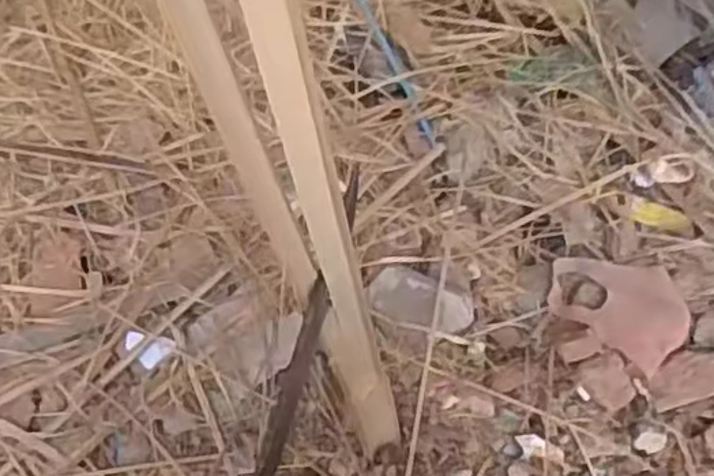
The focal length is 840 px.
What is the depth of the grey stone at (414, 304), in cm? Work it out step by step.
Edges: (370, 282), (473, 323)
Real size ≈ 11.0 cm
Size in the image = √((473 - 370)² + (323 - 282)²) = 111 px
Depth = focal length · real size / size in the image = 840 · 11.0 / 111 = 83.2 cm
